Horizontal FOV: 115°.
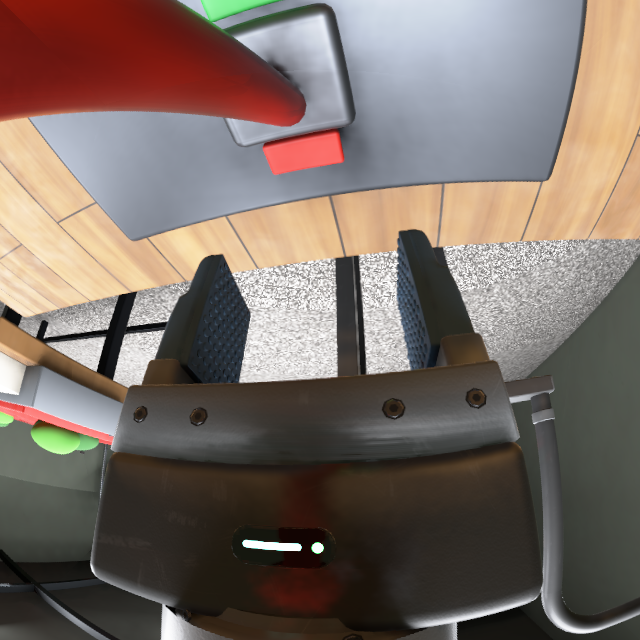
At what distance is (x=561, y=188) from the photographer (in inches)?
7.97

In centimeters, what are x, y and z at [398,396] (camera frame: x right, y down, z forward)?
(1.6, 1.6, 6.3)

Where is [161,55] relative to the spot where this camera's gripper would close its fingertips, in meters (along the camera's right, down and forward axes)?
(-0.018, -0.015, -0.104)

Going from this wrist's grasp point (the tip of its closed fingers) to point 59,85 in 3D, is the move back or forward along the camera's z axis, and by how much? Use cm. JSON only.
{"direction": "back", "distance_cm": 11.3}

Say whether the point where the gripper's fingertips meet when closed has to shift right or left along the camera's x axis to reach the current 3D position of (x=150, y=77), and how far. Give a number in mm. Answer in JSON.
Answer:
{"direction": "left", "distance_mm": 20}

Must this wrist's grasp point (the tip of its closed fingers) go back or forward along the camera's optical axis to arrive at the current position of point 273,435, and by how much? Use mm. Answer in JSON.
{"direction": "back", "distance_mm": 68}

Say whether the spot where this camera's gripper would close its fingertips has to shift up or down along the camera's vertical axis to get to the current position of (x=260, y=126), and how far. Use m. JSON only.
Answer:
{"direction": "up", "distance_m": 0.070}

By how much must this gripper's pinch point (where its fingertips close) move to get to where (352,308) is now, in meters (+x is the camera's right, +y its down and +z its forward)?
(0.045, 0.003, 0.287)

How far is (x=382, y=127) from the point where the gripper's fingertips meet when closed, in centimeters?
9.1

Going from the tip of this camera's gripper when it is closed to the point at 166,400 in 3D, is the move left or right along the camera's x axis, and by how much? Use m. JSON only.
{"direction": "left", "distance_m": 0.036}

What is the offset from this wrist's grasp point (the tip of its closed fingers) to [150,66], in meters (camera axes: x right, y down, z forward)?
(-0.019, -0.013, -0.104)

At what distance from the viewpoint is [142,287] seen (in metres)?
0.346

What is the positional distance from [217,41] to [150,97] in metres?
0.016

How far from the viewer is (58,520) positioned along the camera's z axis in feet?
10.742

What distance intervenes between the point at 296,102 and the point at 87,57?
0.099 m

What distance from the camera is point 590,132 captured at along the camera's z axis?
0.149 metres

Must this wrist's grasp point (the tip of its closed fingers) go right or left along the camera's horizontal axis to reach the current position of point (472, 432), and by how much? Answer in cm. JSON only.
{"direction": "right", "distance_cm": 3.2}

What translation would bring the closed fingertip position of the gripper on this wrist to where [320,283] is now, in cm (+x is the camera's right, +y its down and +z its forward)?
(0.5, -17.7, 156.3)

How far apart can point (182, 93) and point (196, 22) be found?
0.012 meters

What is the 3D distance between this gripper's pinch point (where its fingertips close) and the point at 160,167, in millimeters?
125
